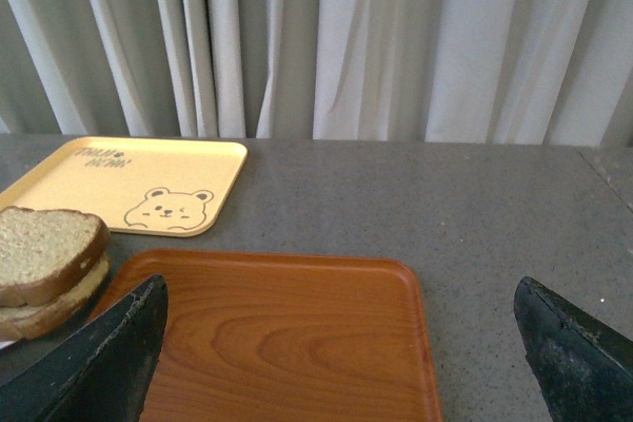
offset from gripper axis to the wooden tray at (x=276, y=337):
Left: 3.6 centimetres, down: 22.9 centimetres
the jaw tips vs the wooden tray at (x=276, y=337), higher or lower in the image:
Higher
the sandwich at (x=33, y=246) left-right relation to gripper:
Left
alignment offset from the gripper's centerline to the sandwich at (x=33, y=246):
Left: 25.4 centimetres, down: 15.7 centimetres
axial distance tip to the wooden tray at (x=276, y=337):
18.5 centimetres
